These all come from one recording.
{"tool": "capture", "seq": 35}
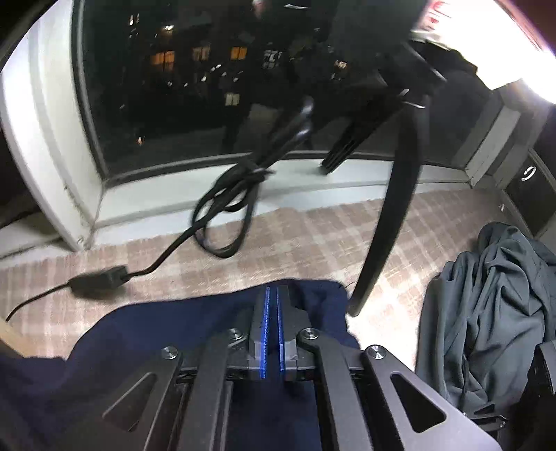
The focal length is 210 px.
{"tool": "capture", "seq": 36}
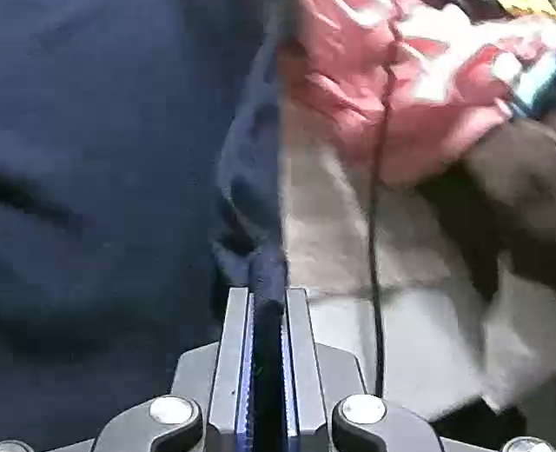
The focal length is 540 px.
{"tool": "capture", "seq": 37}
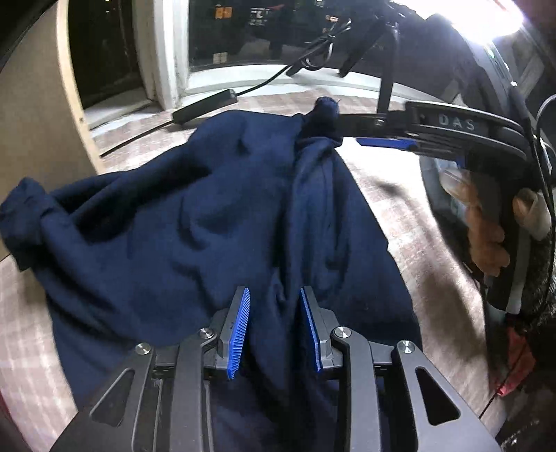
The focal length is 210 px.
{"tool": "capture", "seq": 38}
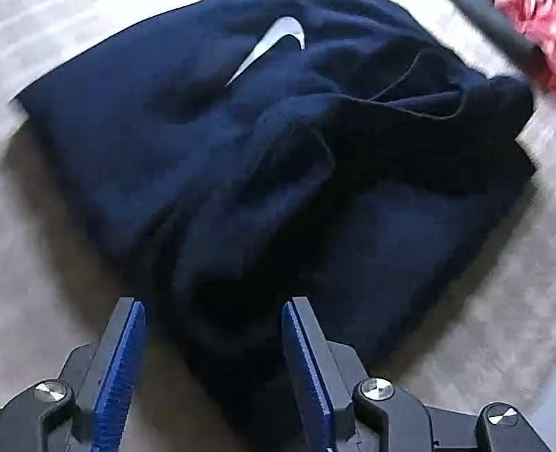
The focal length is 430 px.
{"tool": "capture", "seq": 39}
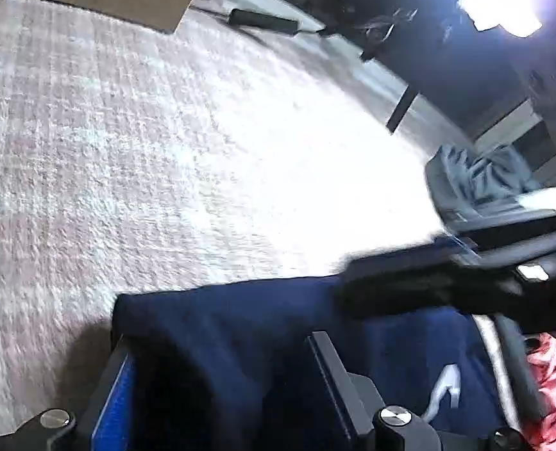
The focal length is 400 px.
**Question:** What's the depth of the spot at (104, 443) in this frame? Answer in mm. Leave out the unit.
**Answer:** 69

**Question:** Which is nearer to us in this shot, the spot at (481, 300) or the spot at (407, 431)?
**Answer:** spot at (407, 431)

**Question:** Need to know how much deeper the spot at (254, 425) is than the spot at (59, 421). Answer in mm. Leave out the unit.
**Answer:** 41

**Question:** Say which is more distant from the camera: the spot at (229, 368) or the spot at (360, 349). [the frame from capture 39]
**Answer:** spot at (360, 349)

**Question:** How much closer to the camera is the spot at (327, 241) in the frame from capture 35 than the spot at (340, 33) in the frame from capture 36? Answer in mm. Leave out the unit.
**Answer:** 87

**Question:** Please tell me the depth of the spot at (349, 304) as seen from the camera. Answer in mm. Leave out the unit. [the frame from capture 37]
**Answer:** 126

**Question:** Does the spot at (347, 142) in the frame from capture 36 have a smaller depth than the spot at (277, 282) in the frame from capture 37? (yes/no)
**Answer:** no

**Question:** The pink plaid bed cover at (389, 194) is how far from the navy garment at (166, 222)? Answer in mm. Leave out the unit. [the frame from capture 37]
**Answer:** 224

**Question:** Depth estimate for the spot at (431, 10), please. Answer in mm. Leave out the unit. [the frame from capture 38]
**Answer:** 405

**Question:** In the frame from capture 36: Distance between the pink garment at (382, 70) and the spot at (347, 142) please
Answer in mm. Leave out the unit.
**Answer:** 49

